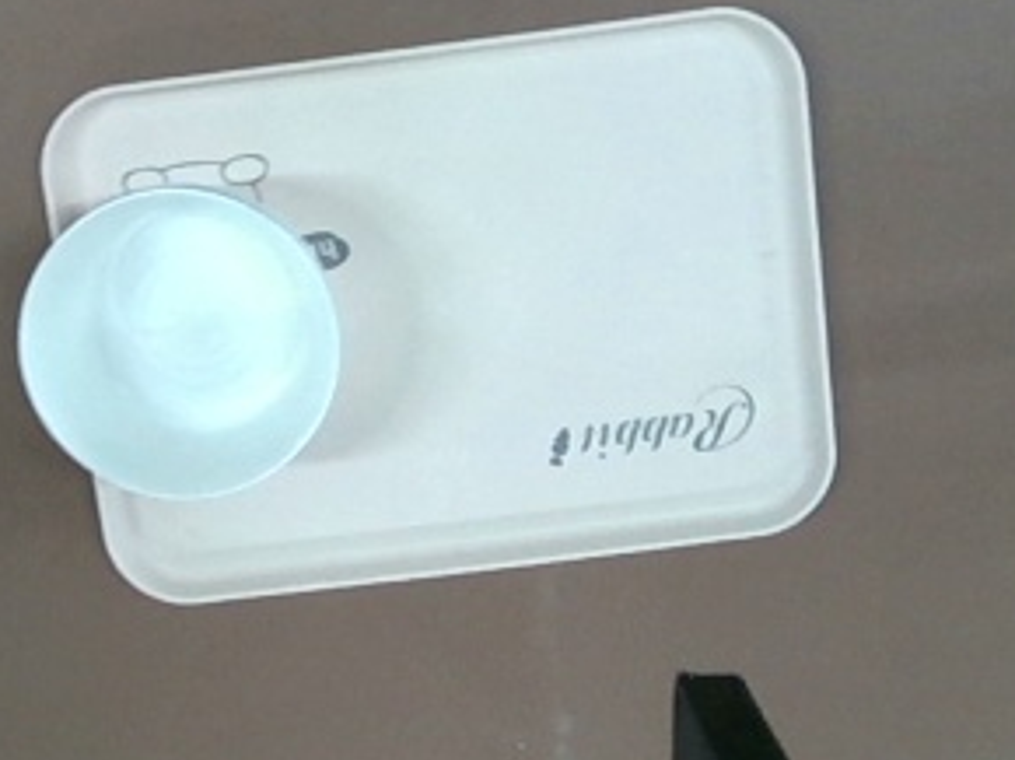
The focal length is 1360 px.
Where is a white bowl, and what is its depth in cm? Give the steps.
Pixel: (180, 316)
Edge pixels: (19, 344), (337, 344)
Span in pixels = 337 - 19 = 318 px
Actual span ≈ 11.8 cm
Distance = focal length · actual span / span in pixels = 1360 · 11.8 / 318 = 50.5 cm
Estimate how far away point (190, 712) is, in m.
0.586
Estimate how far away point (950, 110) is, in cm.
54.4
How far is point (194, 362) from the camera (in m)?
0.544
